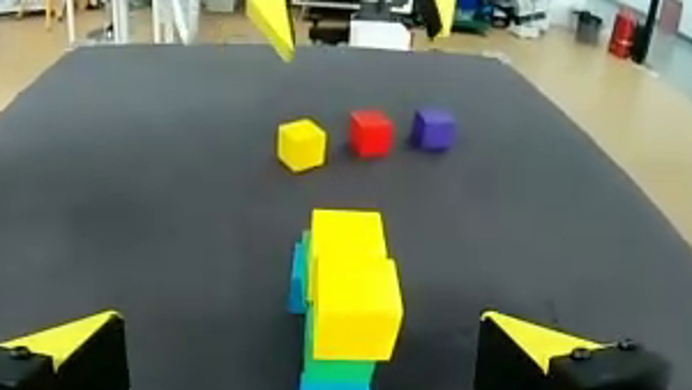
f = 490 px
1. Which lies at a shorter distance from the camera: the purple cube at pixel [434, 125] or the yellow cube at pixel [358, 291]?
The yellow cube
2. Am I right that the yellow cube at pixel [358, 291] is wider than 5.5 cm? Reply YES or NO.
NO
